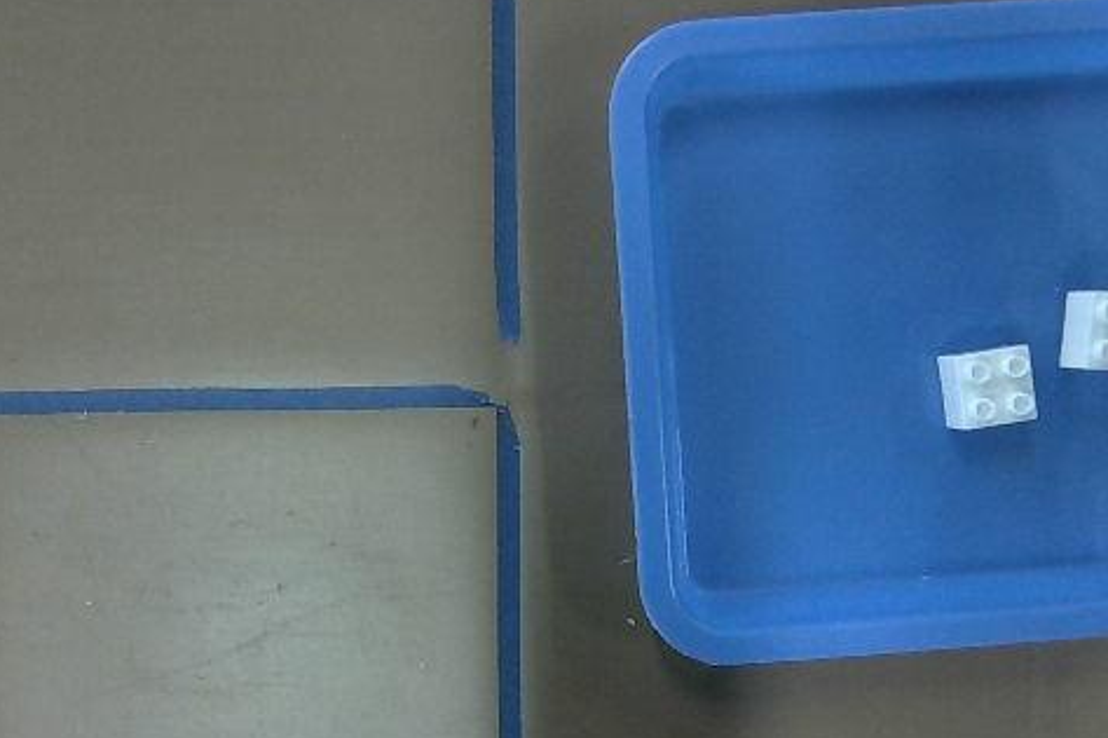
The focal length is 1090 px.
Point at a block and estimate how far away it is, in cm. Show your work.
Position in the image: (987, 385)
Edge pixels: (982, 349), (992, 426)
Apparent size = √((992 - 982)² + (426 - 349)²) = 78 px
Physical size ≈ 3.3 cm
Distance = focal length · physical size / apparent size = 1090 · 3.3 / 78 = 46.1 cm
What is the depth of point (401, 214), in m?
0.47
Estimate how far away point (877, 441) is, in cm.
48.2
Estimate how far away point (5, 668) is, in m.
0.48
